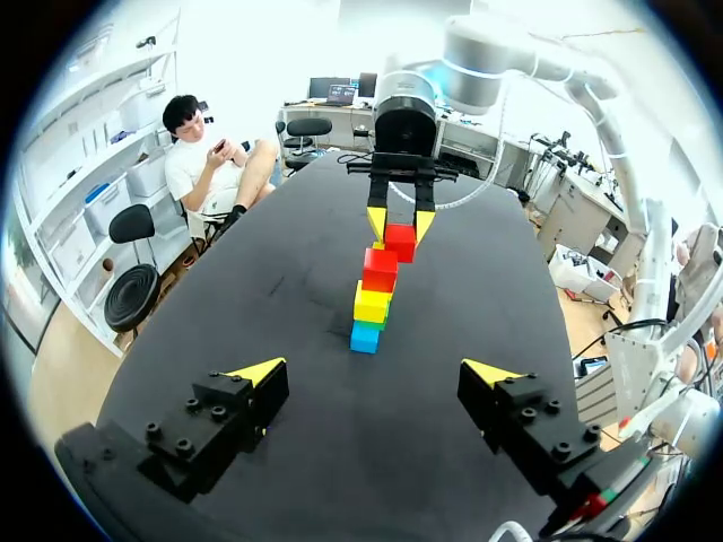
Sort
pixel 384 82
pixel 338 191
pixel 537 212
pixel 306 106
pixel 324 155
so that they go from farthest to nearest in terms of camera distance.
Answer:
pixel 537 212 → pixel 306 106 → pixel 324 155 → pixel 338 191 → pixel 384 82

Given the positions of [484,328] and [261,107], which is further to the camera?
[261,107]

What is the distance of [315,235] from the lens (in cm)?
42.5

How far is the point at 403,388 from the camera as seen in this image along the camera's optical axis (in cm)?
25.2

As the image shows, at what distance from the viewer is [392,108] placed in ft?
0.65

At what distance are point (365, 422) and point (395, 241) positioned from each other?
0.20 metres

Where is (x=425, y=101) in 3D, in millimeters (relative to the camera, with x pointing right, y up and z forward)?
(59, 196, 208)

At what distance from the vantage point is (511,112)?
1948 millimetres

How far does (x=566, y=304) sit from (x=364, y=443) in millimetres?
1919

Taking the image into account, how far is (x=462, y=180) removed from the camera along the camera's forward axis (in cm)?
69.6

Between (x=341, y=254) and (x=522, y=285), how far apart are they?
1.115 ft

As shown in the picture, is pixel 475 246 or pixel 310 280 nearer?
pixel 310 280

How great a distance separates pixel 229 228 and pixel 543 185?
2919 millimetres

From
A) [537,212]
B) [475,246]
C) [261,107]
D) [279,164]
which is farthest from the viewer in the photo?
[537,212]

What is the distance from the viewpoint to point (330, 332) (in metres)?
0.29

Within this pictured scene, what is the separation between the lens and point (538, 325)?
0.33 meters

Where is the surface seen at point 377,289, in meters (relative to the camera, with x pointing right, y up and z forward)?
(0.005, -0.013, 0.227)

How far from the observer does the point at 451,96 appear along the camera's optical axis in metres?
0.27

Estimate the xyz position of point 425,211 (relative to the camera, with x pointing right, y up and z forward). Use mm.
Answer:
(58, 70, 248)

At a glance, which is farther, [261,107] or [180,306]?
[261,107]

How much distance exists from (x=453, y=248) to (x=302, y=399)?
0.36 m

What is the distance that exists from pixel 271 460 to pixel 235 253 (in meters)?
0.34

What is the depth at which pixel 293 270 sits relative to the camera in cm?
36.2
